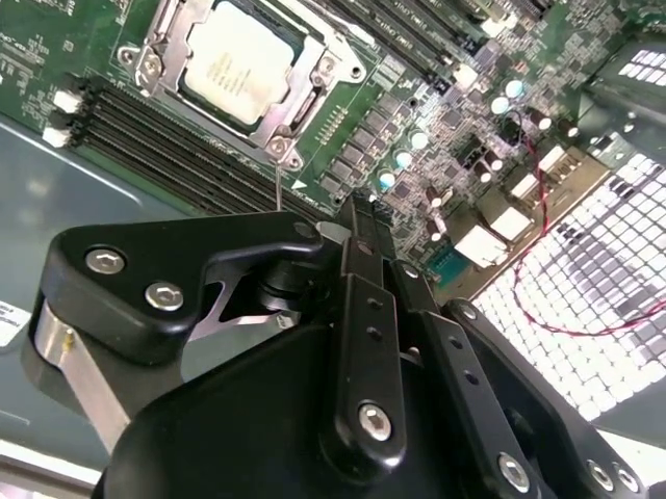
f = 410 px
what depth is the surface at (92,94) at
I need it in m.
0.194 meters.
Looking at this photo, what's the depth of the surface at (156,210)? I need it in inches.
It's roughly 9.1 inches from the lens.
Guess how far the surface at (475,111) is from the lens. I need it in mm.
Looks like 207 millimeters.
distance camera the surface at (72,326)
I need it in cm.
Somewhere near 7.1 centimeters.
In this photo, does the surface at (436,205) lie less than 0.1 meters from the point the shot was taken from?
no
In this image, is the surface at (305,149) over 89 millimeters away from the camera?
yes
